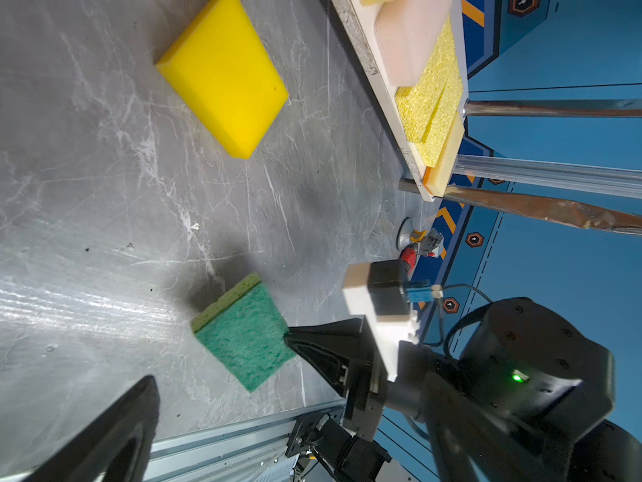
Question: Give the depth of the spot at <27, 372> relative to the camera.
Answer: 158 mm

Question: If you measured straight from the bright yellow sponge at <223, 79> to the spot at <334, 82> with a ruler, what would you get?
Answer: 175 mm

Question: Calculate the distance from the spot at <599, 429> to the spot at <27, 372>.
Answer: 407 mm

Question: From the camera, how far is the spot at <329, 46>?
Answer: 301 mm

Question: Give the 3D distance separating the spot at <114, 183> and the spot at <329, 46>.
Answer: 259 mm

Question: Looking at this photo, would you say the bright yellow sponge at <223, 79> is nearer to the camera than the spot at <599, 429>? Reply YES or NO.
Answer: YES

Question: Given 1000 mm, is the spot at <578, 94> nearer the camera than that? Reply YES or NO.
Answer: YES

